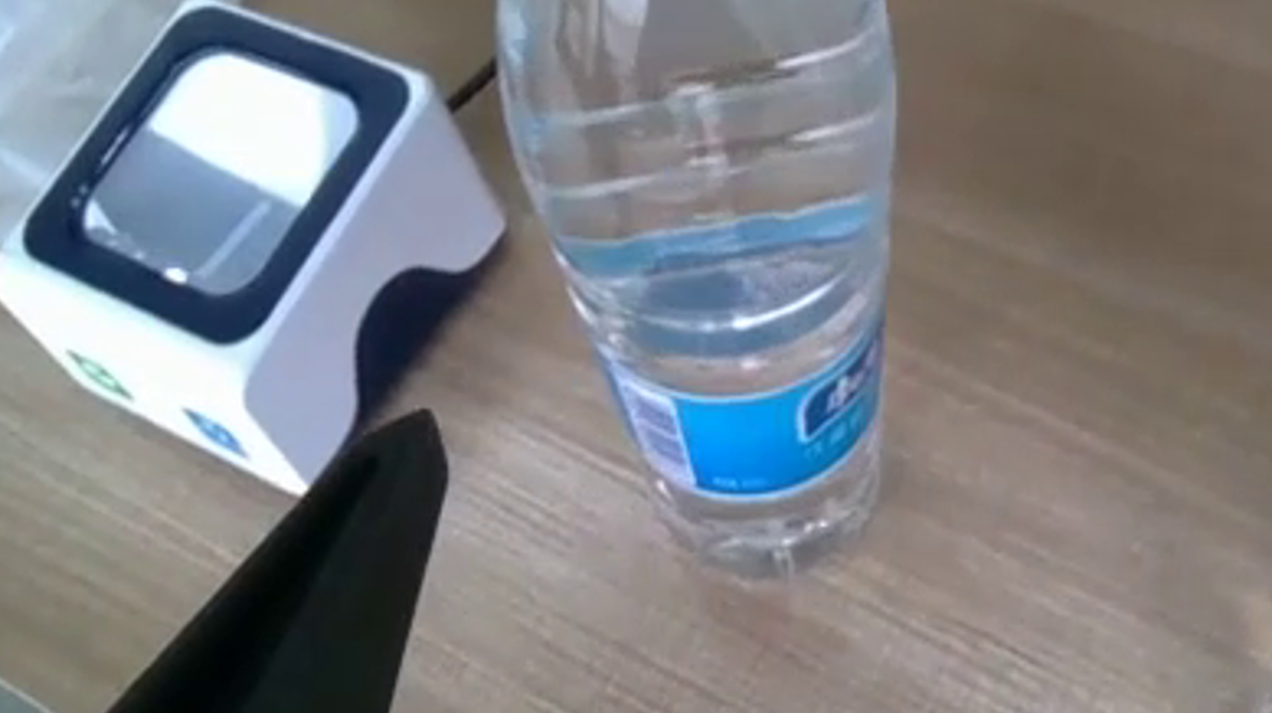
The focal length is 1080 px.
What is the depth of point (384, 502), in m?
0.106
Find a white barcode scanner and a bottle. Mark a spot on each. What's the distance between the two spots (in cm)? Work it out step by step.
White barcode scanner: at (246, 250), depth ≈ 28.7 cm
Bottle: at (698, 76), depth ≈ 14.7 cm
Difference in the image plane ≈ 13.1 cm
Depth difference = 28.7 - 14.7 = 14.0 cm
Straight-line distance = sqrt(difference in the image plane^2 + depth difference^2) = sqrt(13.1^2 + 14.0^2) = 19.2 cm
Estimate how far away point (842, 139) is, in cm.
16.1
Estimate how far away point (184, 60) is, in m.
0.311
